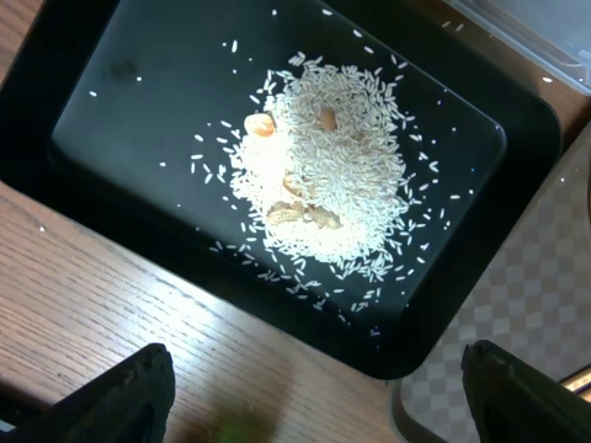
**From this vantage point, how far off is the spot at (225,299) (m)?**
0.227m

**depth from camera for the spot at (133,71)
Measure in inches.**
9.4in

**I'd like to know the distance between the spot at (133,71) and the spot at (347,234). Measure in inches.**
6.4in

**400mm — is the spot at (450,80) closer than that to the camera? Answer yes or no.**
Yes

